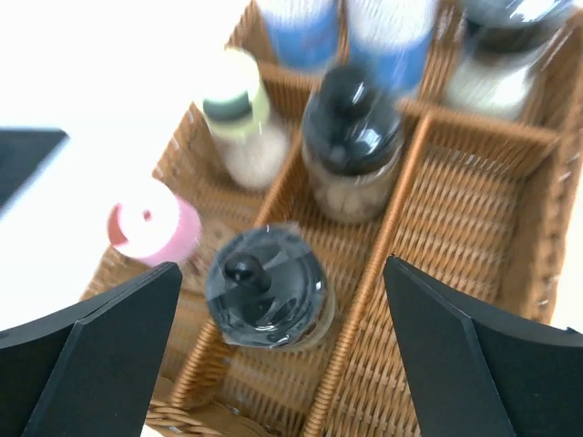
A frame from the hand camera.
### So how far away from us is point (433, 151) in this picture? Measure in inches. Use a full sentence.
The estimated depth of point (433, 151) from the camera is 12 in.

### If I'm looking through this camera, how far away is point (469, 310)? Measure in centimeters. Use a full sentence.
From the viewpoint of this photo, point (469, 310) is 9 cm away.

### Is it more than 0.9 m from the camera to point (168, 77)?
no

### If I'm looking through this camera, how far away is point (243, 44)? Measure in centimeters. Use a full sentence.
The estimated depth of point (243, 44) from the camera is 33 cm.

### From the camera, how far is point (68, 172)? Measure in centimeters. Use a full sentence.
The z-distance from the camera to point (68, 172) is 39 cm.

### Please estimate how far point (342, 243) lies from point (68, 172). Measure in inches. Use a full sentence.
A straight line from point (342, 243) to point (68, 172) would be 12 in long.

